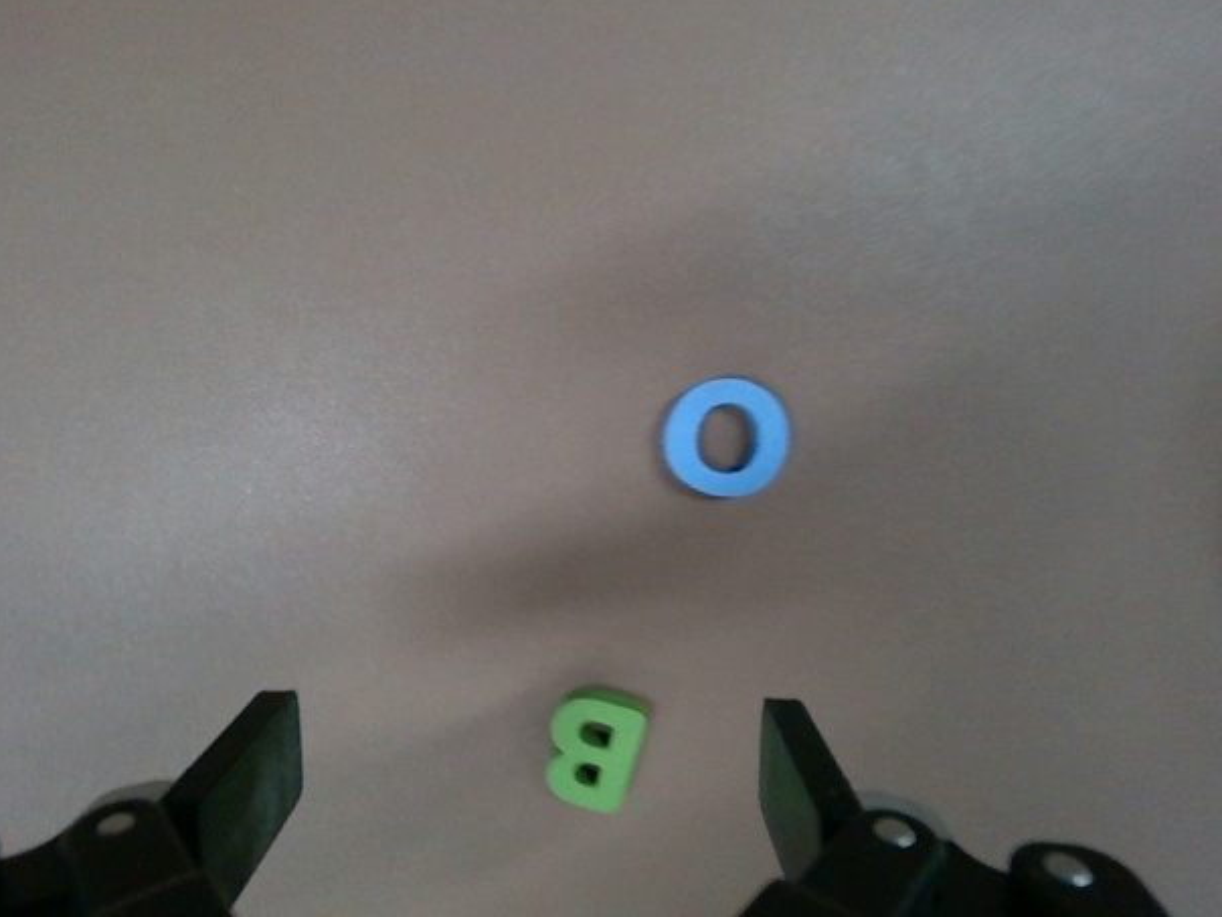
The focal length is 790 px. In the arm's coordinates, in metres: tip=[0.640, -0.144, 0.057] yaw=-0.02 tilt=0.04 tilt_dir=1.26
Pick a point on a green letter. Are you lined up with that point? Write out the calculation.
Green letter: pixel (599, 723)
Spot straight below the gripper: (543, 647)
Gap right in the image ~ 0.015 m
Gap up in the image ~ -0.023 m
Image right, in the arm's axes = (cos(yaw), sin(yaw)) = (cos(-0.02), sin(-0.02)) = (1.000, -0.020)
Image up, in the arm's axes = (-sin(yaw), cos(yaw)) = (0.020, 1.000)
Move = gap right * image right + gap up * image up = 0.015 * (1.000, -0.020) + (-0.023) * (0.020, 1.000) = (0.015, -0.023) m
New position = tip + move = (0.640, -0.144) + (0.015, -0.023) = (0.655, -0.167) m
Length of the move = sqrt(0.015**2 + (-0.023)**2) = 0.027 m
Lined up (within 0.02 m)? 0.027 >= 0.02, so no
